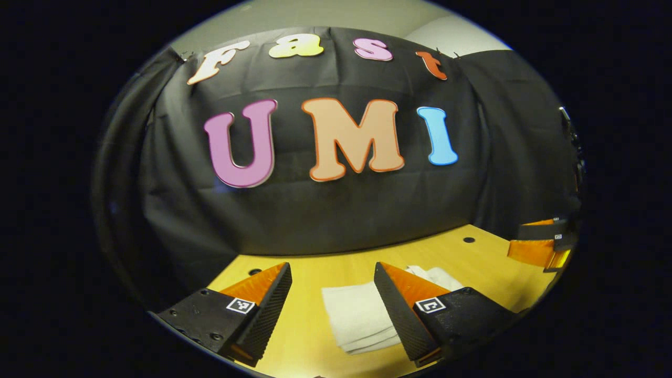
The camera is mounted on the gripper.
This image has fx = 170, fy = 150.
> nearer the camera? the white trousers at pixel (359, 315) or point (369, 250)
The white trousers at pixel (359, 315)
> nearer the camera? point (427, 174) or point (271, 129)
Point (271, 129)
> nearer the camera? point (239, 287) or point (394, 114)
Point (239, 287)
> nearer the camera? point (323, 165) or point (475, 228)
Point (323, 165)
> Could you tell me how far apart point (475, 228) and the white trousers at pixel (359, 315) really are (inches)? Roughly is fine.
About 29 inches
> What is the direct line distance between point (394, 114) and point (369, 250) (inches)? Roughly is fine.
About 23 inches
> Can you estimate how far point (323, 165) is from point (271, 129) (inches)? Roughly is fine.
About 8 inches
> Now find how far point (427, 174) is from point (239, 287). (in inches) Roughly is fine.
About 26 inches
